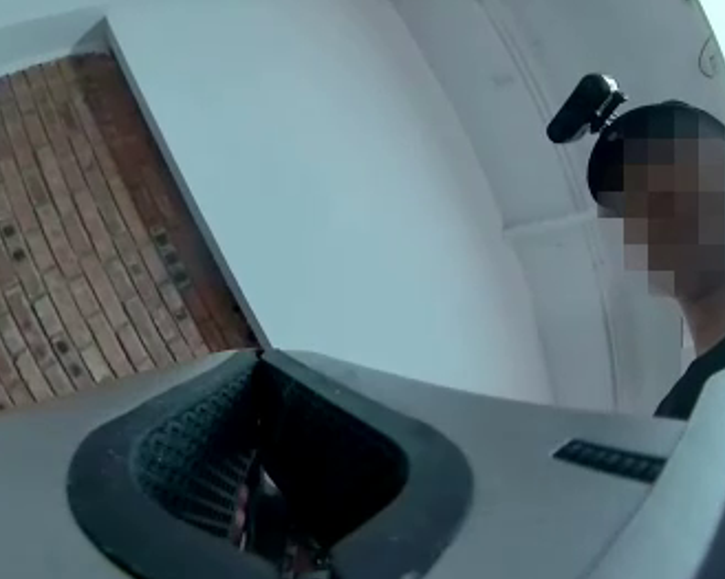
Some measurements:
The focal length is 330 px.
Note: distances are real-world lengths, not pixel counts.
(1) Measure the straight-line distance from the spot at pixel 439,16 to the spot at pixel 305,42.
Solution: 91.3 centimeters
(2) How far away does the spot at pixel 543,315 sit from the point where this was shot?
Solution: 221.2 centimeters
(3) Which object lies further away from the lens, the spot at pixel 327,166 or the spot at pixel 109,199?
Solution: the spot at pixel 327,166
(4) is the camera less than 74 centimeters away from the spot at pixel 439,16
(yes/no)
Solution: no
(5) Can you tell if the spot at pixel 305,42 is more than 200 centimeters away from the camera? (yes/no)
Solution: no
